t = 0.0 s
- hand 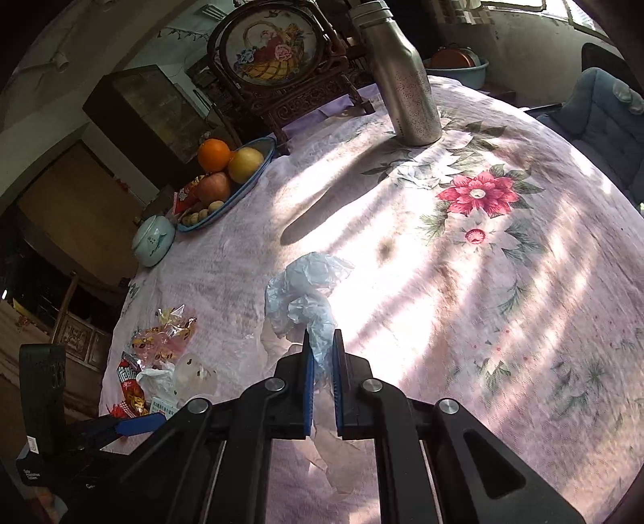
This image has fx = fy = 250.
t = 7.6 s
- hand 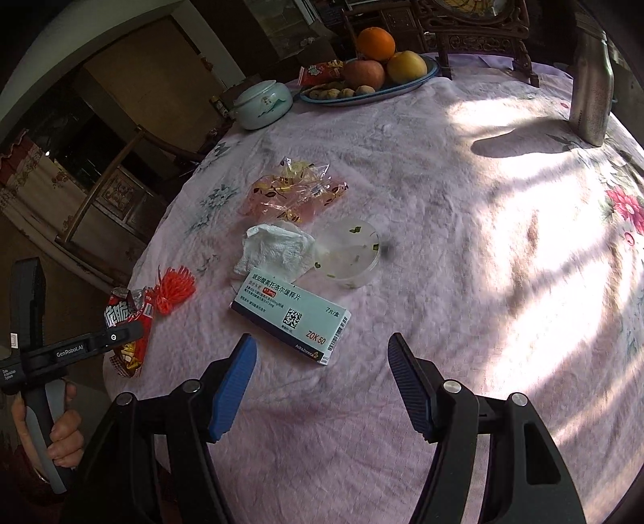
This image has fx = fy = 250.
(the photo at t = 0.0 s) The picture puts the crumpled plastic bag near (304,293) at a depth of 13 cm.
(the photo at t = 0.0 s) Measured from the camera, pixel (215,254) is 38 cm away.
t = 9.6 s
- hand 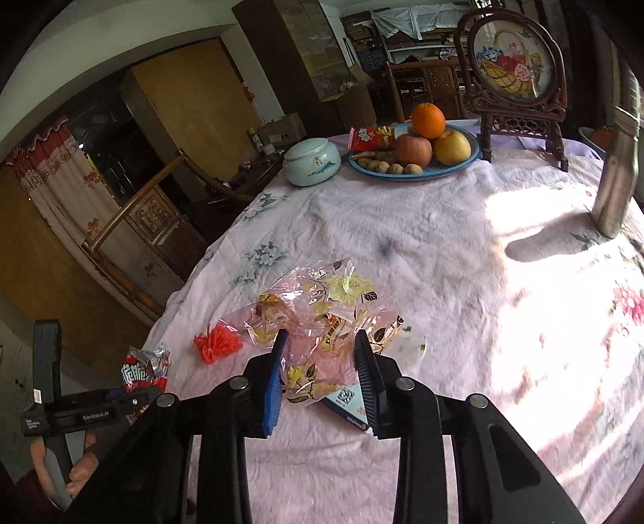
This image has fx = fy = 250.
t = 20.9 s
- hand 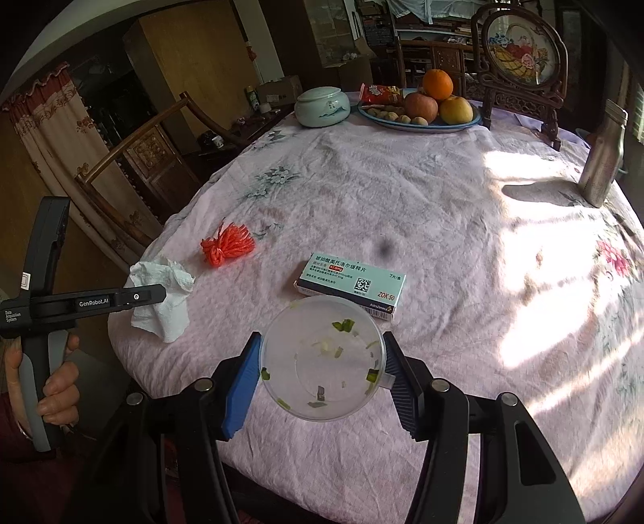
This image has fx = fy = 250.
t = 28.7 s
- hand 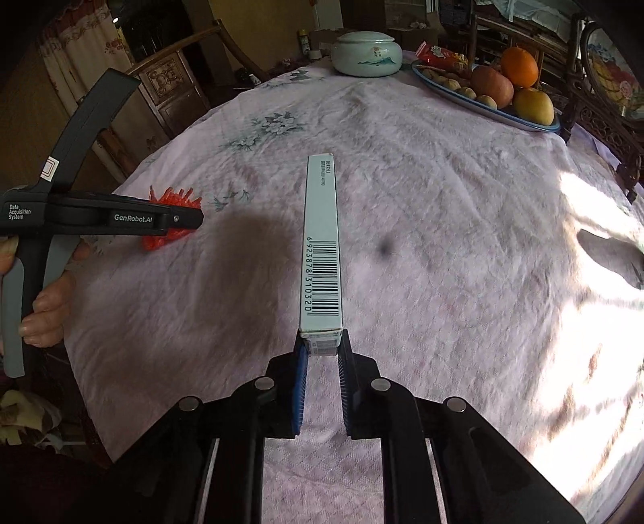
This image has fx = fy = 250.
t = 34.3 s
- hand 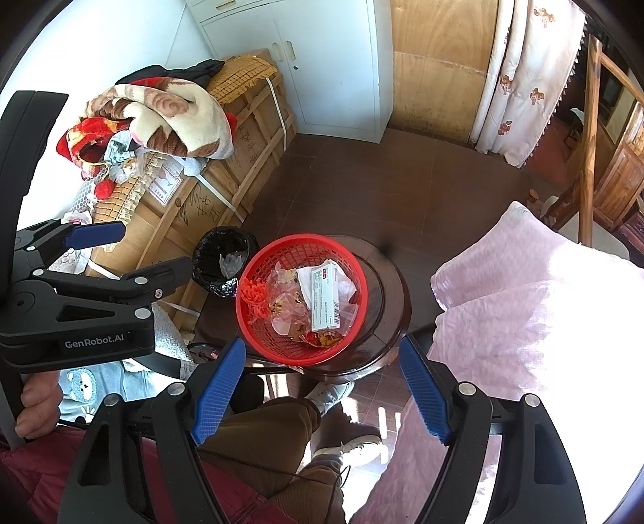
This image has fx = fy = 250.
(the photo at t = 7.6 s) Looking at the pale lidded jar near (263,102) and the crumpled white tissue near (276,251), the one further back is the pale lidded jar.
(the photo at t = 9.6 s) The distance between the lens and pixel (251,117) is 210 cm.
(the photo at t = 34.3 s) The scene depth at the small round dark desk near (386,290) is 55 cm.
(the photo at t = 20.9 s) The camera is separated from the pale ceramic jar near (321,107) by 48 cm.
